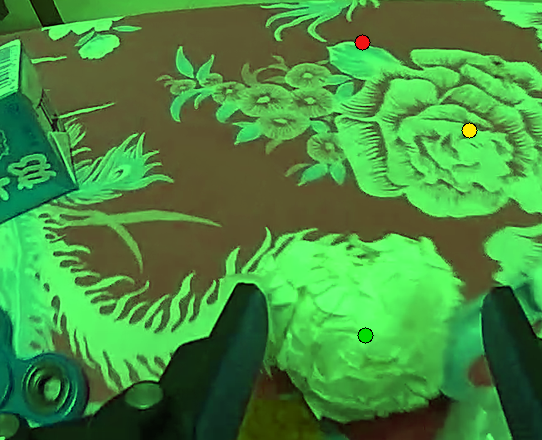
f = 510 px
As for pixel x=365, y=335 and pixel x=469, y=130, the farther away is pixel x=469, y=130.
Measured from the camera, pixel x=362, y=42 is 263 millimeters away.
